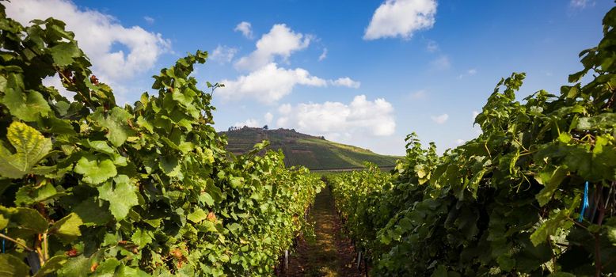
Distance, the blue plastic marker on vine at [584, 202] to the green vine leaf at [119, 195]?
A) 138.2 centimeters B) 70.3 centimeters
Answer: A
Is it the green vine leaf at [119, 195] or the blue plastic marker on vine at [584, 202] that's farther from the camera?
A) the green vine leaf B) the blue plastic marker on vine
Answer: A
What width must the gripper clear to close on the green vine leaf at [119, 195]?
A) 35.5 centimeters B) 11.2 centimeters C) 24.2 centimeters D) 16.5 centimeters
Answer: B
